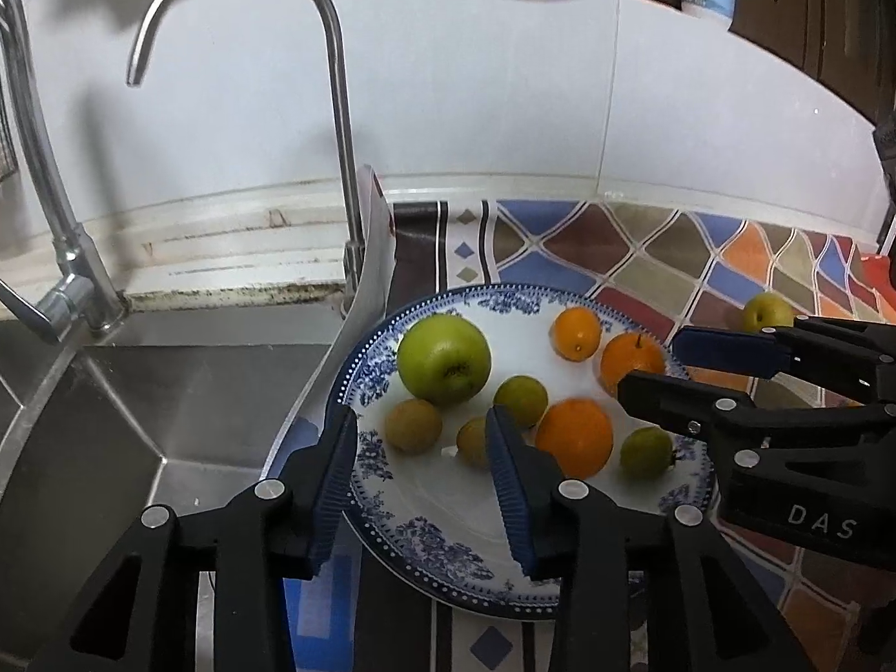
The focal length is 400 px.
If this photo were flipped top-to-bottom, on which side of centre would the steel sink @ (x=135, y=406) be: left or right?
left
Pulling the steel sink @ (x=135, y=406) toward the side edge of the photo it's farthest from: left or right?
right
